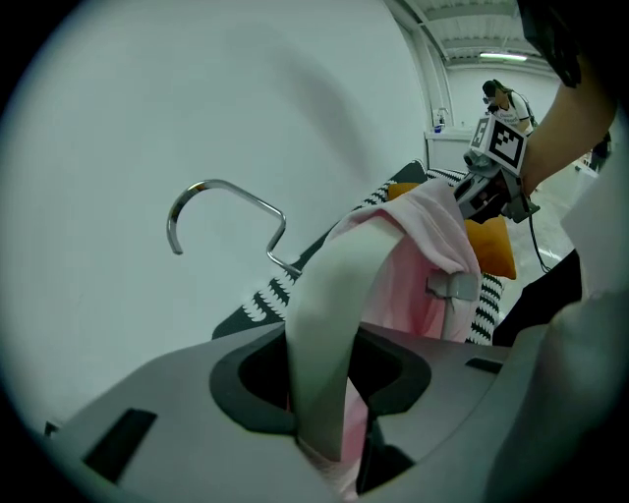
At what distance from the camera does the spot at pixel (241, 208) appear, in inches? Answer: 14.4 in
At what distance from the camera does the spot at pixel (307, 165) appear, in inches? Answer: 17.3 in
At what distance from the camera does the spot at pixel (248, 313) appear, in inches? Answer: 16.1 in
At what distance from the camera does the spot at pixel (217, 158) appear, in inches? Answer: 11.5 in
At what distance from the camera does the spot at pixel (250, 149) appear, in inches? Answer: 13.1 in
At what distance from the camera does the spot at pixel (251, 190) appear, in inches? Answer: 14.4 in
